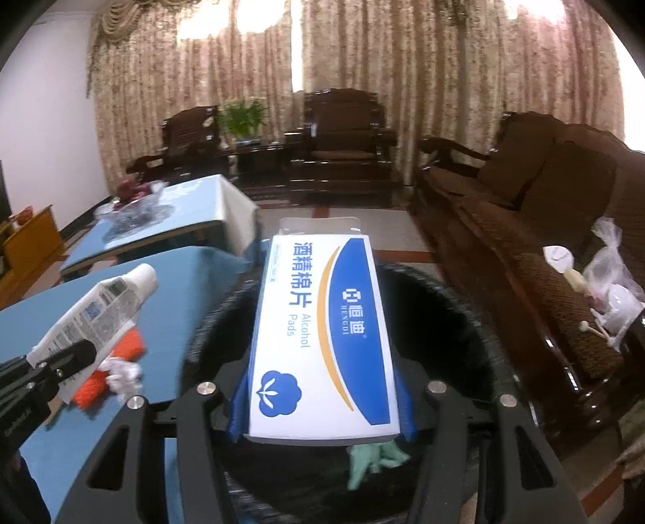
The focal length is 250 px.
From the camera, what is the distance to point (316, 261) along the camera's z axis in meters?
0.127

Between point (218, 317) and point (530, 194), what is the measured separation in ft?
4.983

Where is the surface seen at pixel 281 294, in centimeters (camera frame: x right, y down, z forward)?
(-1.8, 1.4, 11.2)

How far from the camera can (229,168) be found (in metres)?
2.265

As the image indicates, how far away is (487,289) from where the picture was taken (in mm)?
752

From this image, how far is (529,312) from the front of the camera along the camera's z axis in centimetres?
50.6

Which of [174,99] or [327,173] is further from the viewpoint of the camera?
[174,99]

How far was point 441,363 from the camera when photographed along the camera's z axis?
28.8 cm

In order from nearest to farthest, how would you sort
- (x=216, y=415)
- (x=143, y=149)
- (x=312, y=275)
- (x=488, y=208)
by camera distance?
(x=216, y=415), (x=312, y=275), (x=488, y=208), (x=143, y=149)

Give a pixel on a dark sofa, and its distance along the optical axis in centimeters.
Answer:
(527, 241), 73.7 centimeters

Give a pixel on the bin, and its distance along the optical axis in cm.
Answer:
(445,323), 28.9 cm

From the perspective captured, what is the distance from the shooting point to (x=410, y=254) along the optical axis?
4.527 ft

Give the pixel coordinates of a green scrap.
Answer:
(370, 459)

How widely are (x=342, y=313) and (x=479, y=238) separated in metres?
0.930

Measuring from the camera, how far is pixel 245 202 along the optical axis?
1086 mm

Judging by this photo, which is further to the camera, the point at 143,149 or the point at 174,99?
the point at 143,149

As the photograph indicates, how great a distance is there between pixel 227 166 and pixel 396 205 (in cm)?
162.7

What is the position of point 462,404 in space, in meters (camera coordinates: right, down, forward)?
(0.044, 0.043, 0.060)

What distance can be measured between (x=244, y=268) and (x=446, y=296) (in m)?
0.441

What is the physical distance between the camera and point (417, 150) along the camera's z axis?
2.394 meters
